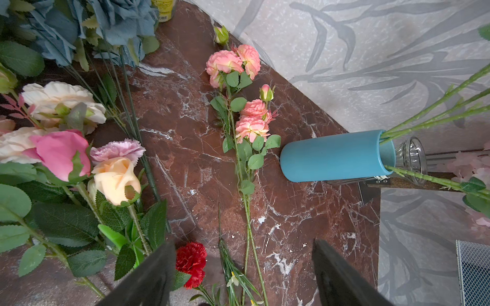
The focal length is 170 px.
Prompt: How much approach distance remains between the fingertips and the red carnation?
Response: Measured along the approach axis, the fingertips are short of the red carnation by 105 millimeters.

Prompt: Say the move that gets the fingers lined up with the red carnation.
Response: In the plane perpendicular to the gripper's axis, the tool must move to align with the red carnation by 81 millimeters to the left and 176 millimeters down.

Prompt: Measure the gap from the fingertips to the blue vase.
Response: Measured at the fingertips, my distance to the blue vase is 290 millimeters.

